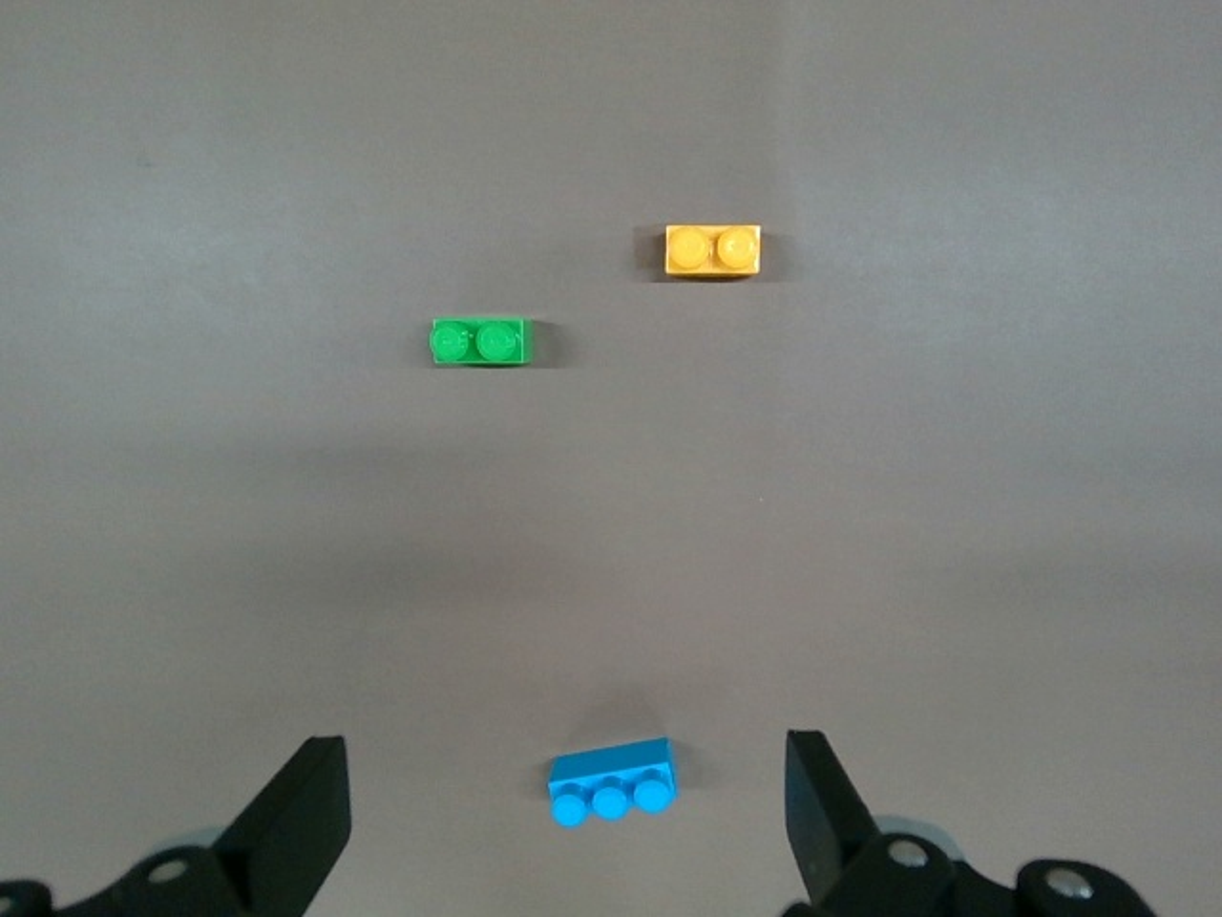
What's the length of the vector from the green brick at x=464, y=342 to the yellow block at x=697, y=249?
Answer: 16.6cm.
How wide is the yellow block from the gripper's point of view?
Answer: 3.3cm.
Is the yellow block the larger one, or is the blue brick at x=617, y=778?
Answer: The blue brick.
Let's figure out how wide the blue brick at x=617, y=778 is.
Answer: 5.4cm.
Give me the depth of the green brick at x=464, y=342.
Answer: 49.1cm.
